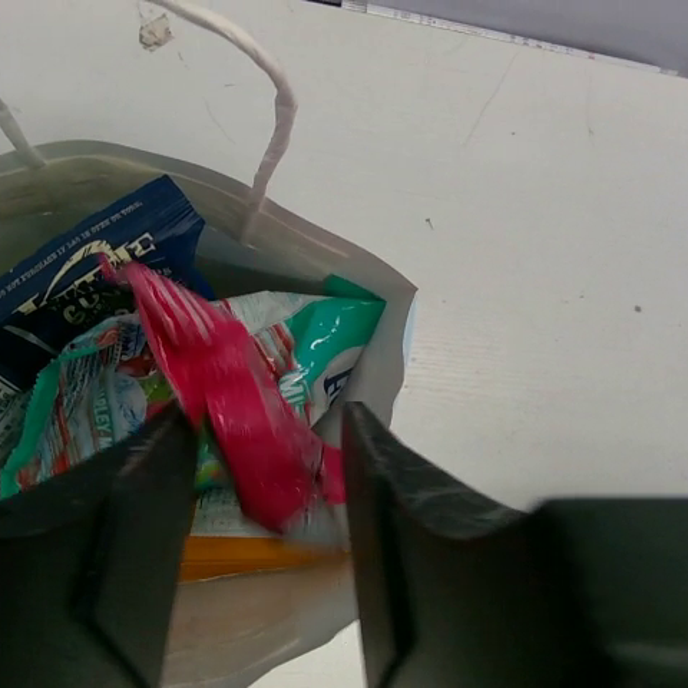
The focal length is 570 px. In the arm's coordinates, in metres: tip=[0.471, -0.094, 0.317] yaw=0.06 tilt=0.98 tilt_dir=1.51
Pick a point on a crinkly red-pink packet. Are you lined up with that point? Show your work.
Crinkly red-pink packet: at (217, 386)
Spot straight below the gripper: (267, 412)
Offset right in the picture ≈ -0.014 m
Offset up in the picture ≈ 0.007 m
Picture right, in the arm's axes = (cos(yaw), sin(yaw)) = (cos(0.06), sin(0.06)) = (0.998, 0.060)
Picture up, in the arm's axes = (-sin(yaw), cos(yaw)) = (-0.060, 0.998)
Move = offset right * picture right + offset up * picture up = -0.014 * (0.998, 0.060) + 0.007 * (-0.060, 0.998) = (-0.014, 0.006) m
New position = tip + move = (0.471, -0.094) + (-0.014, 0.006) = (0.457, -0.088) m
Distance to move = sqrt((-0.014)^2 + 0.006^2) = 0.015 m
Lined up (within 0.02 m)? 0.015 < 0.02, so yes
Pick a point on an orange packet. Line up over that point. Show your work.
Orange packet: at (250, 555)
Spot straight below the gripper: (267, 412)
Offset right in the picture ≈ 0.003 m
Offset up in the picture ≈ -0.059 m
Picture right, in the arm's axes = (cos(yaw), sin(yaw)) = (cos(0.06), sin(0.06)) = (0.998, 0.060)
Picture up, in the arm's axes = (-sin(yaw), cos(yaw)) = (-0.060, 0.998)
Move = offset right * picture right + offset up * picture up = 0.003 * (0.998, 0.060) + (-0.059) * (-0.060, 0.998) = (0.007, -0.059) m
New position = tip + move = (0.471, -0.094) + (0.007, -0.059) = (0.478, -0.153) m
Distance to move = sqrt(0.007^2 + (-0.059)^2) = 0.059 m
Lined up before the move (within 0.02 m)? 0.059 >= 0.02, so no
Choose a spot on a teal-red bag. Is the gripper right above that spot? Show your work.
Teal-red bag: at (333, 326)
Spot straight below the gripper: (267, 412)
Offset right in the picture ≈ 0.036 m
Offset up in the picture ≈ 0.034 m
Picture right, in the arm's axes = (cos(yaw), sin(yaw)) = (cos(0.06), sin(0.06)) = (0.998, 0.060)
Picture up, in the arm's axes = (-sin(yaw), cos(yaw)) = (-0.060, 0.998)
Move = offset right * picture right + offset up * picture up = 0.036 * (0.998, 0.060) + 0.034 * (-0.060, 0.998) = (0.034, 0.036) m
New position = tip + move = (0.471, -0.094) + (0.034, 0.036) = (0.505, -0.058) m
Distance to move = sqrt(0.034^2 + 0.036^2) = 0.050 m
Lined up (within 0.02 m)? 0.050 >= 0.02, so no
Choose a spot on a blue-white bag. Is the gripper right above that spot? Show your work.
Blue-white bag: at (13, 327)
Spot straight below the gripper: (267, 412)
Offset right in the picture ≈ -0.072 m
Offset up in the picture ≈ 0.024 m
Picture right, in the arm's axes = (cos(yaw), sin(yaw)) = (cos(0.06), sin(0.06)) = (0.998, 0.060)
Picture up, in the arm's axes = (-sin(yaw), cos(yaw)) = (-0.060, 0.998)
Move = offset right * picture right + offset up * picture up = -0.072 * (0.998, 0.060) + 0.024 * (-0.060, 0.998) = (-0.073, 0.020) m
New position = tip + move = (0.471, -0.094) + (-0.073, 0.020) = (0.398, -0.074) m
Distance to move = sqrt((-0.073)^2 + 0.020^2) = 0.076 m
Lined up (within 0.02 m)? 0.076 >= 0.02, so no
